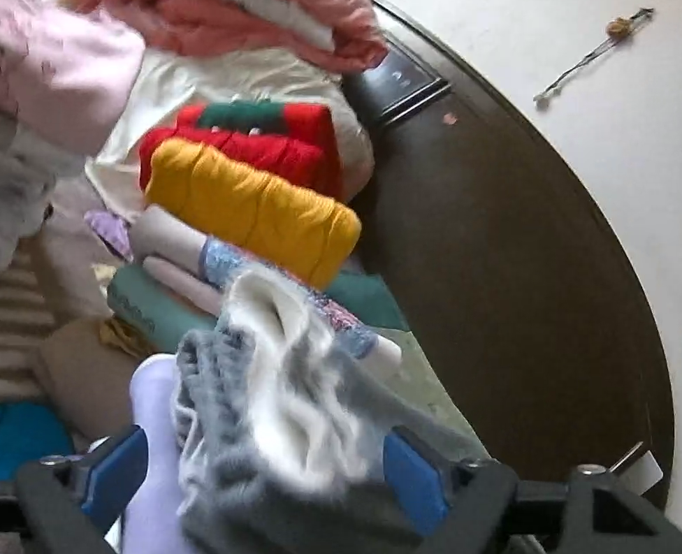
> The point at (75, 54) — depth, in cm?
28.4 centimeters
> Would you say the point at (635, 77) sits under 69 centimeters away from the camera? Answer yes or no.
No
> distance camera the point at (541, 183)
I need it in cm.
85.7 centimeters
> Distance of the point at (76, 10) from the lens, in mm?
620 millimeters
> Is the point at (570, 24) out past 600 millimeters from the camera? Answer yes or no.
Yes
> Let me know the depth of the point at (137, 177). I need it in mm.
555 millimeters
